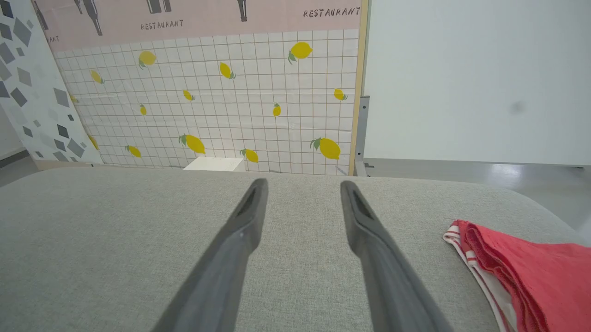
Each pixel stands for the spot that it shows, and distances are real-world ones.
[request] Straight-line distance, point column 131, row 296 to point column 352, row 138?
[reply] Approximately 79.0cm
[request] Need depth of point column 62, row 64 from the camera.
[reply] Approximately 93.8cm
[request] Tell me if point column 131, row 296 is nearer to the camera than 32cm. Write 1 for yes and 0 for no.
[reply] 1
